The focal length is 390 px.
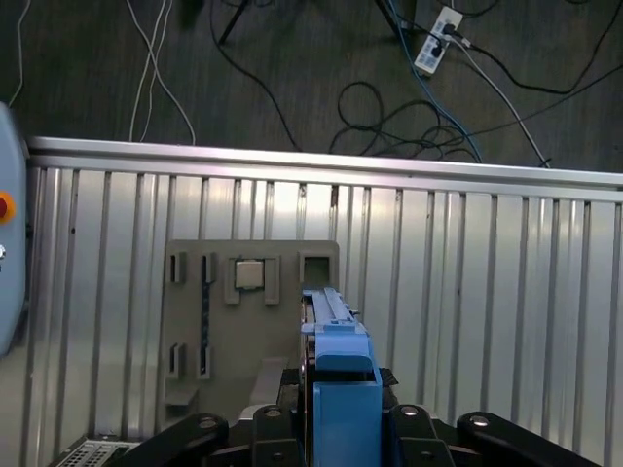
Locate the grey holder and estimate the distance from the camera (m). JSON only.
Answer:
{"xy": [219, 341], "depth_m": 0.463}

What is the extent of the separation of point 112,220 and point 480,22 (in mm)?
1418

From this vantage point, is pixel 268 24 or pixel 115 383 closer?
pixel 115 383

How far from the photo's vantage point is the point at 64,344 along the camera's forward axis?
1.552 feet

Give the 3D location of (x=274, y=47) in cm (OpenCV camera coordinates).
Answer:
(-11.8, -66.1, 133.2)

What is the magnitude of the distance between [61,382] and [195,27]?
1260mm

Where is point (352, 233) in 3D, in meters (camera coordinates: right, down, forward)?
(0.054, -0.005, 0.478)

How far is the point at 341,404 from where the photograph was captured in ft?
0.39

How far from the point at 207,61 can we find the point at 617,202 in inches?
49.70

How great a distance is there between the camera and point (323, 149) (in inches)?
52.53

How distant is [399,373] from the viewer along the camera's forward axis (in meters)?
0.48

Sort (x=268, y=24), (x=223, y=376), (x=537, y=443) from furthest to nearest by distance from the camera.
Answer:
(x=268, y=24), (x=223, y=376), (x=537, y=443)

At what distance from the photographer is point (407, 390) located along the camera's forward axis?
475 mm

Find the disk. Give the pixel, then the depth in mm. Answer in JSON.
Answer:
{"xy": [336, 359], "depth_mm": 124}

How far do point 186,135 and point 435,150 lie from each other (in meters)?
0.86

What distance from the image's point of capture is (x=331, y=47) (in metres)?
1.33

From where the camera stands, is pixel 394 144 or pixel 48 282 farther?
pixel 394 144

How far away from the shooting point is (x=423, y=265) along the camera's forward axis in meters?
0.48

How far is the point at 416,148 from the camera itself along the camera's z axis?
1.34m

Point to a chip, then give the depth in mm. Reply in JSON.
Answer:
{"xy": [249, 274], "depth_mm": 456}
